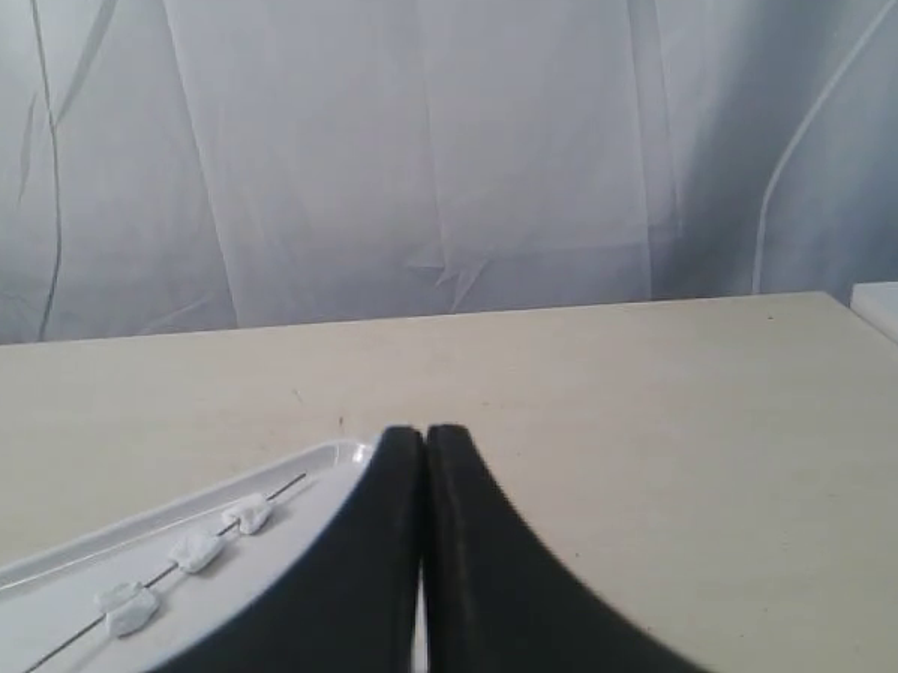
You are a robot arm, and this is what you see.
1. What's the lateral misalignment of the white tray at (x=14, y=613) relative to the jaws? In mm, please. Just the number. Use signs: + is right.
-218
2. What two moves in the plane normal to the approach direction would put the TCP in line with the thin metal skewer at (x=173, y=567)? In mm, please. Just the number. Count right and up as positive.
-141, -226
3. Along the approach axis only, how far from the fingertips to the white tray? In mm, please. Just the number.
212
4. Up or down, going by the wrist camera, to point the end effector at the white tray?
down
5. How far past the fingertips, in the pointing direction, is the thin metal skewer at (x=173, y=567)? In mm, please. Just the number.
238
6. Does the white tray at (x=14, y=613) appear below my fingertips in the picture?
yes
